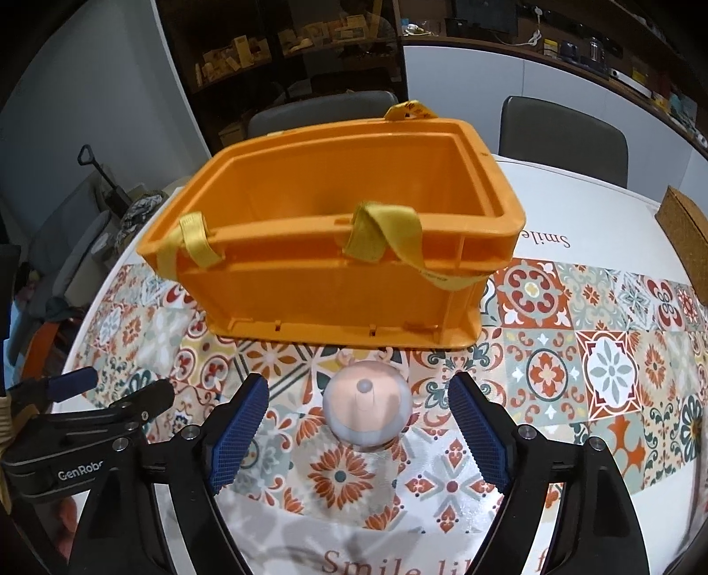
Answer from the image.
The distance between the lens and the point at (384,165) is 0.27 metres.
The point at (255,400) appears at a camera distance of 0.10 metres.
The z-distance from the camera to the point at (244,362) is 0.27 metres.
